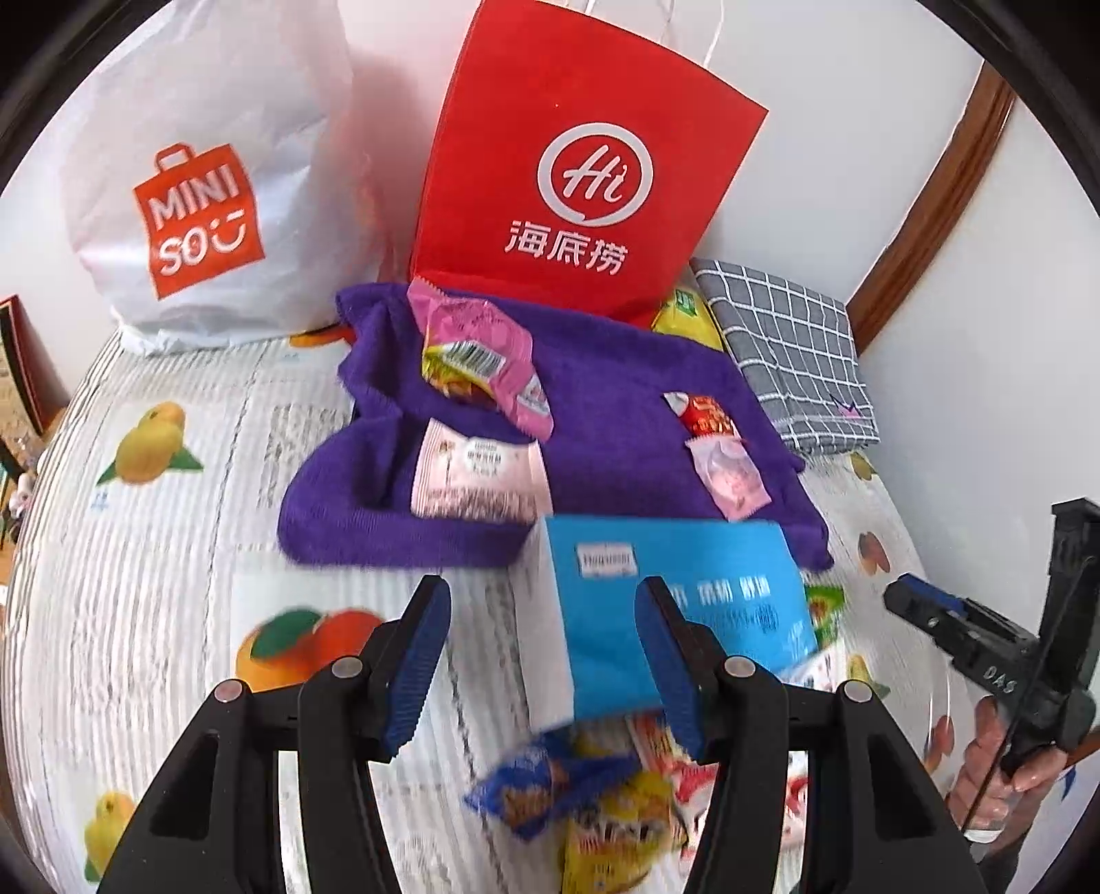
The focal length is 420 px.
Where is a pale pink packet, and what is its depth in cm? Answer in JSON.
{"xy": [475, 474], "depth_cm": 22.1}
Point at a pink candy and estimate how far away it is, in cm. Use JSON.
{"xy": [728, 477], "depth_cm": 29.5}
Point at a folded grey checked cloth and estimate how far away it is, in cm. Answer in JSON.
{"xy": [791, 351], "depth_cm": 43.9}
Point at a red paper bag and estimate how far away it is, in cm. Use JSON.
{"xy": [577, 172], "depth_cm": 23.7}
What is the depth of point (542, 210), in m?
0.260
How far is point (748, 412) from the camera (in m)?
0.350
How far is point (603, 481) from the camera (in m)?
0.276
